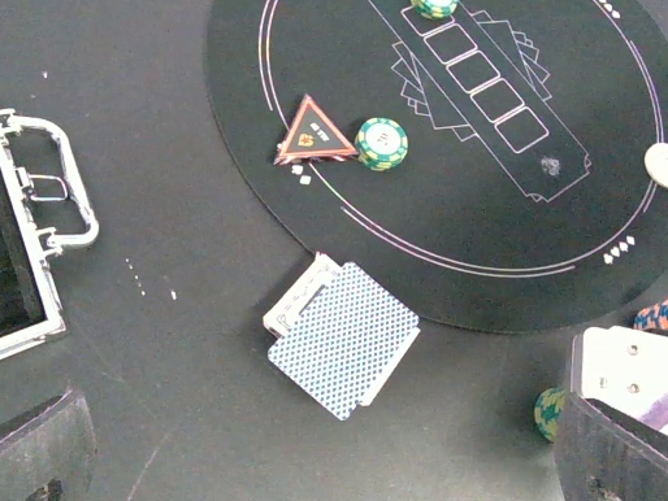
Point (x=537, y=415) appears at a camera distance of 36.7 centimetres.
The distance from the camera to point (x=21, y=55) is 38.9 centimetres.
Looking through the camera, point (x=556, y=365) is about 39.7 centimetres away.
Seen from the camera, point (x=538, y=393) lies at a depth of 38.7 centimetres.
When point (x=459, y=413) and point (x=625, y=212) are compared by camera distance, the farther is point (x=625, y=212).
